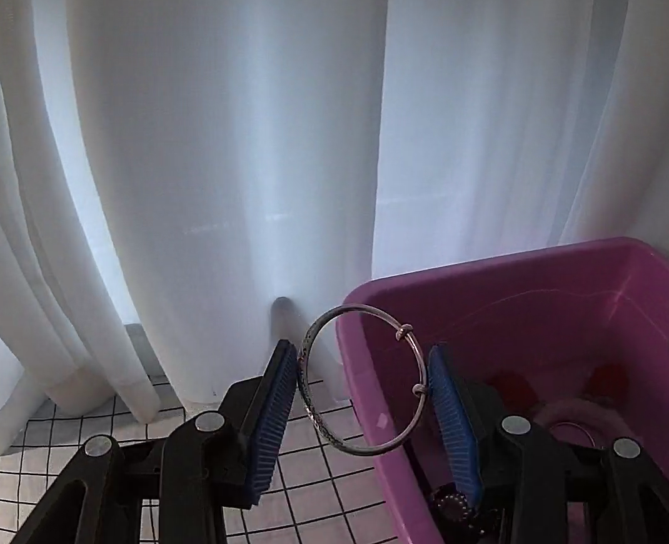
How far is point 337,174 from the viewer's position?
254mm

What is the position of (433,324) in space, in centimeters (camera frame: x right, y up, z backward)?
(8.0, -4.3, -30.4)

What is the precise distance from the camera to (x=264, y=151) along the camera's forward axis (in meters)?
0.31

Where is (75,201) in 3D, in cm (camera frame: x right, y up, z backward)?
(-21.1, 5.4, -25.6)

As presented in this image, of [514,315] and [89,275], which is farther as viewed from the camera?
[514,315]

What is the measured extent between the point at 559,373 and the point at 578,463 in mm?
418

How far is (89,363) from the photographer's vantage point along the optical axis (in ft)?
1.18

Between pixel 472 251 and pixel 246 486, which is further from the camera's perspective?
pixel 472 251

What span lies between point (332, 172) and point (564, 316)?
293 mm

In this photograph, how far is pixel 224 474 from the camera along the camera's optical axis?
0.07 metres

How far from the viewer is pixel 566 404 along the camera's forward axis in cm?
34.8

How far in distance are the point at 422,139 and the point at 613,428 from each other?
1.224 ft

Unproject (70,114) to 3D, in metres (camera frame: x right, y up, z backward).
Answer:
(-0.200, 0.113, -0.219)

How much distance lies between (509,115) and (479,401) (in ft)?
0.89

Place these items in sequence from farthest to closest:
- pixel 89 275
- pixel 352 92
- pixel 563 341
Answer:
pixel 563 341 > pixel 89 275 > pixel 352 92

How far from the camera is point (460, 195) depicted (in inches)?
13.48

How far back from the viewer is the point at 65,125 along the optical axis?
0.727 ft

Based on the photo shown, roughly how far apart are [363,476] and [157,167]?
321 millimetres

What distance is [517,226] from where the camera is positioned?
0.32 m

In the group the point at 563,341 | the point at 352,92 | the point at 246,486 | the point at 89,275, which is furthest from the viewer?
the point at 563,341

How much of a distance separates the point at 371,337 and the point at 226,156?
165 millimetres

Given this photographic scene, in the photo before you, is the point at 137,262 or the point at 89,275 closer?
the point at 137,262

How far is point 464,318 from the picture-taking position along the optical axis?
0.31 metres
